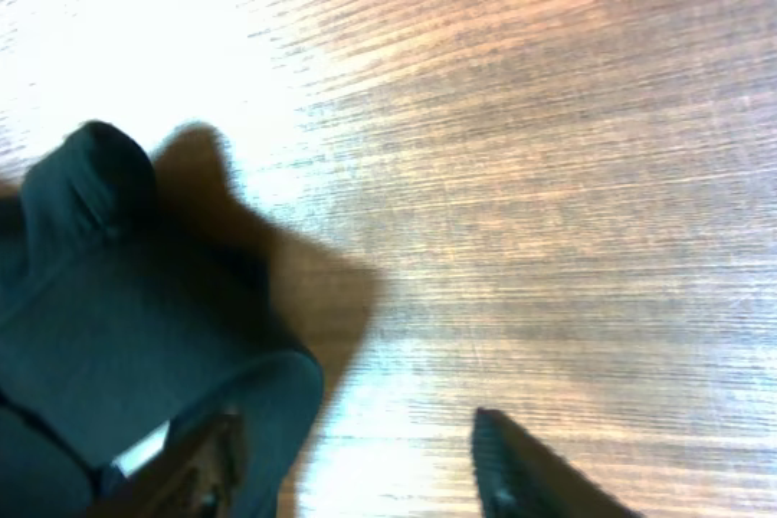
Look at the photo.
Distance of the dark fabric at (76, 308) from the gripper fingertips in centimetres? 10.2 centimeters
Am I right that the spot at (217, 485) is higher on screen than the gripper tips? no
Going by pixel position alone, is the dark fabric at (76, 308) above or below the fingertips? above
